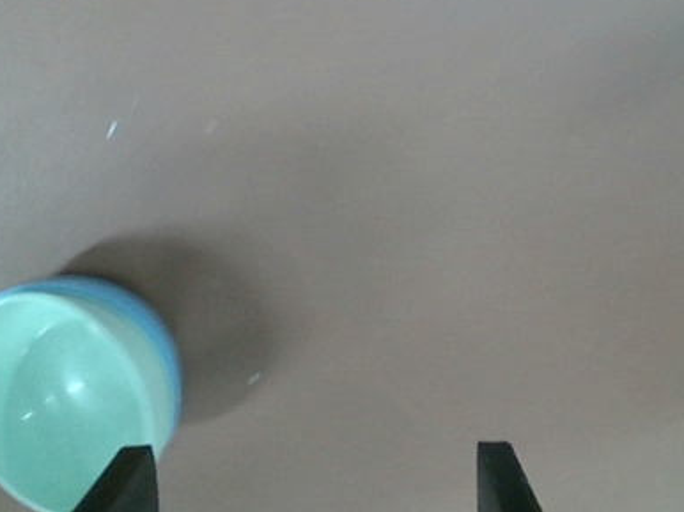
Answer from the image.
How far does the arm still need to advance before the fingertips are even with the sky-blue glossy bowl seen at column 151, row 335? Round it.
0.22m
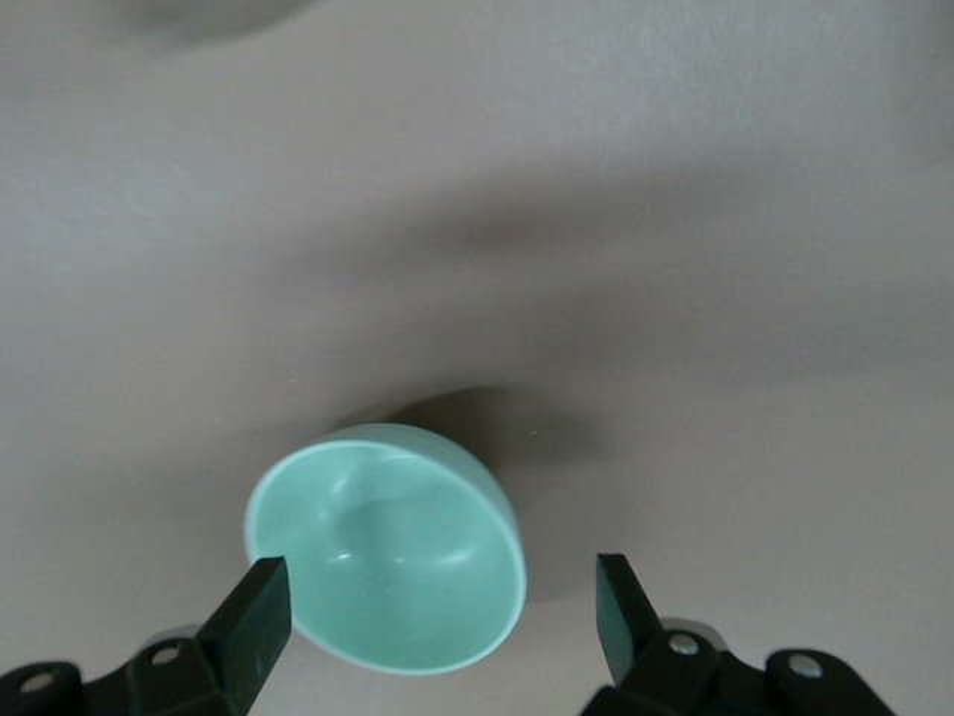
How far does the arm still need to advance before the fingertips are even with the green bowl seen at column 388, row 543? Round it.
0.15m
